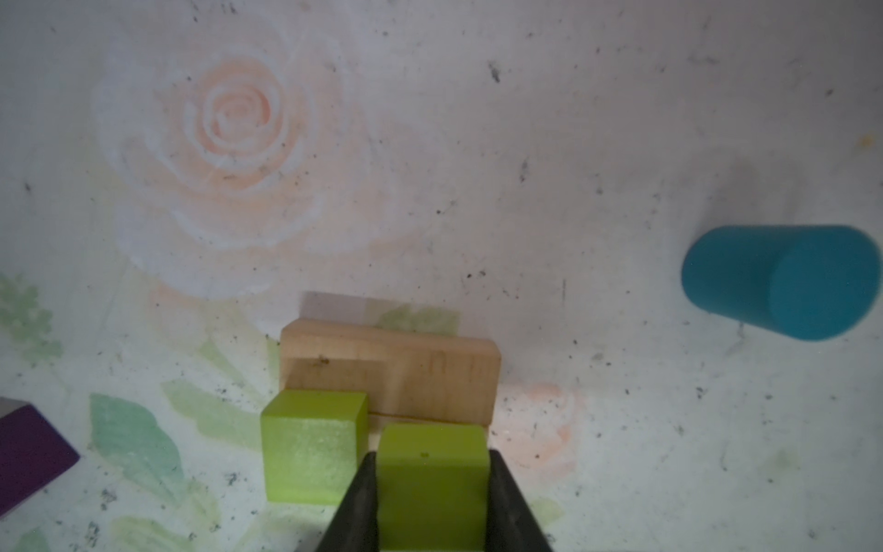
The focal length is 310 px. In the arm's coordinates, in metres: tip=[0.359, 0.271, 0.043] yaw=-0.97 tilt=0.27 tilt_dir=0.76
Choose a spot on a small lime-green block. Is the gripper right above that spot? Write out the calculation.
Small lime-green block: pixel (314, 424)
Going straight down, the gripper lands at: (428, 470)
Offset right in the image: about -0.034 m
Offset up in the image: about 0.014 m
Image right, in the arm's axes = (cos(yaw), sin(yaw)) = (cos(-0.97), sin(-0.97)) = (0.565, -0.825)
Image up, in the arm's axes = (-sin(yaw), cos(yaw)) = (0.825, 0.565)
Move = offset right * image right + offset up * image up = -0.034 * (0.565, -0.825) + 0.014 * (0.825, 0.565) = (-0.008, 0.036) m
New position = tip + move = (0.359, 0.271) + (-0.008, 0.036) = (0.351, 0.307) m
Distance to move = sqrt((-0.008)^2 + 0.036^2) = 0.037 m
Lined up (within 0.02 m)? 0.037 >= 0.02, so no
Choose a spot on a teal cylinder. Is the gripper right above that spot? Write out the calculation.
Teal cylinder: pixel (792, 280)
Going straight down, the gripper lands at: (428, 470)
Offset right in the image: about 0.096 m
Offset up in the image: about 0.055 m
Image right, in the arm's axes = (cos(yaw), sin(yaw)) = (cos(-0.97), sin(-0.97)) = (0.565, -0.825)
Image up, in the arm's axes = (-sin(yaw), cos(yaw)) = (0.825, 0.565)
Move = offset right * image right + offset up * image up = 0.096 * (0.565, -0.825) + 0.055 * (0.825, 0.565) = (0.100, -0.048) m
New position = tip + move = (0.359, 0.271) + (0.100, -0.048) = (0.459, 0.223) m
Distance to move = sqrt(0.100^2 + (-0.048)^2) = 0.111 m
Lined up (within 0.02 m)? 0.111 >= 0.02, so no
